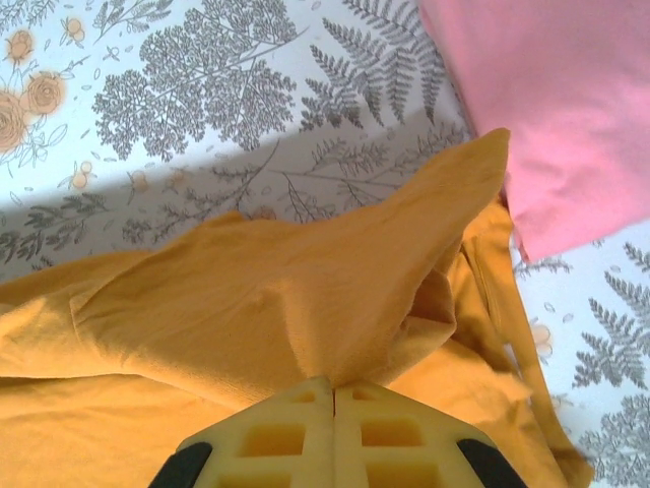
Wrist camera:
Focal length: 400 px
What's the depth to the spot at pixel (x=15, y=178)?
Estimated at 29.0 cm.
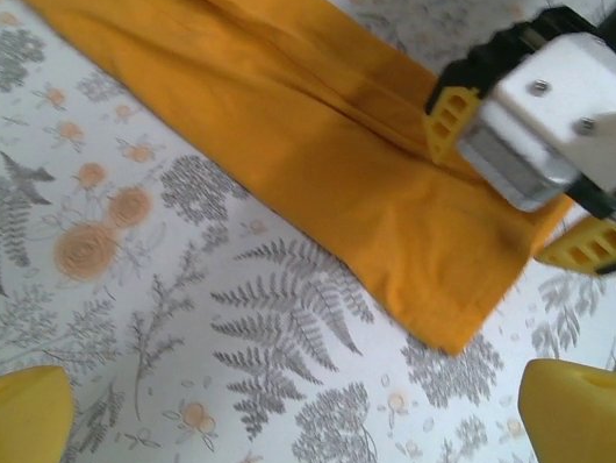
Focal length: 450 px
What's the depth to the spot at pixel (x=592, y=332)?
Estimated at 30.4 cm.
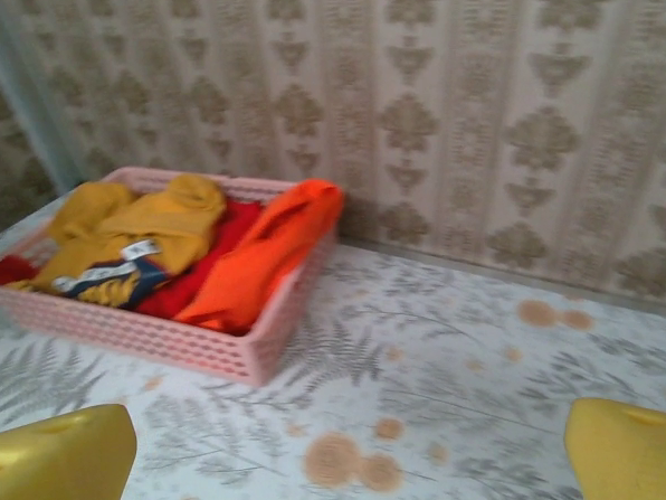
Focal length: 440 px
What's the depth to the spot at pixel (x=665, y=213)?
Estimated at 42.2 cm.
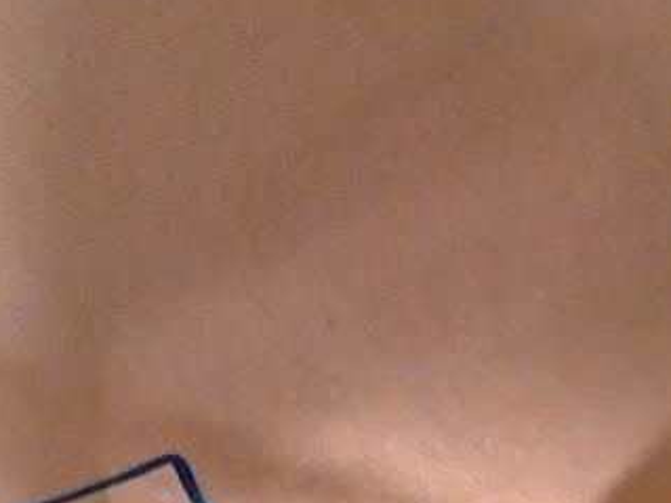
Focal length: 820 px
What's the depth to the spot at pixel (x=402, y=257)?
Estimated at 8.6 cm.
